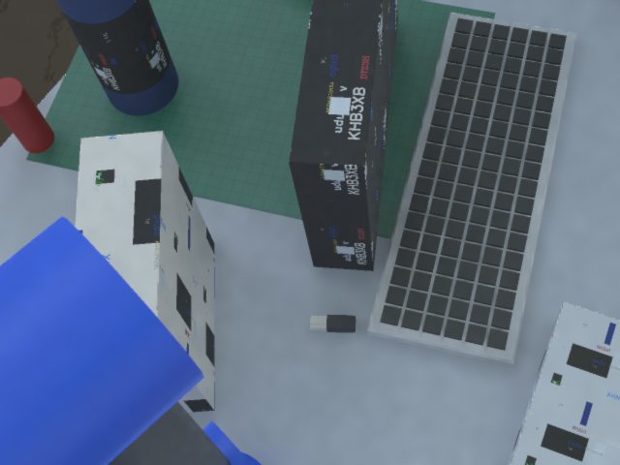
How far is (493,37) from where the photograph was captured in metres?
0.925

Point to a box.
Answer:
[344, 128]

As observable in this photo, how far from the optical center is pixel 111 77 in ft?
2.906

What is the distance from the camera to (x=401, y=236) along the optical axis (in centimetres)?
84.2

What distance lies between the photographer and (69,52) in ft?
4.678

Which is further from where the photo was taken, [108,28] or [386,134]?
[386,134]

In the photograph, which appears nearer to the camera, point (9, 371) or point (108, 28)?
point (9, 371)

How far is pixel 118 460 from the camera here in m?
0.304

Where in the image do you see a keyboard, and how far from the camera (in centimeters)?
(476, 191), 85.5 centimeters

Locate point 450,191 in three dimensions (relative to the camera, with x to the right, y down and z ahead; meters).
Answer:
(0.132, -0.039, 0.854)

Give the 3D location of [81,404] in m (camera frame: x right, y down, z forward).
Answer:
(-0.059, 0.045, 0.241)

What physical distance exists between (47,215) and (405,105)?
1.216 ft

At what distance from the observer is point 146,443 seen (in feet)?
1.050

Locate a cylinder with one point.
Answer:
(21, 114)

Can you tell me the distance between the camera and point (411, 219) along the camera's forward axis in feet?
2.775

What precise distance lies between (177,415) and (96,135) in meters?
0.617

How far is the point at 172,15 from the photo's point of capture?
996mm

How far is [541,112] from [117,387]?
71.1 centimetres

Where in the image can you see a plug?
[333, 324]

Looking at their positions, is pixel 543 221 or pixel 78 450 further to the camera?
pixel 543 221

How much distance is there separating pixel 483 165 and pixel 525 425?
0.260m
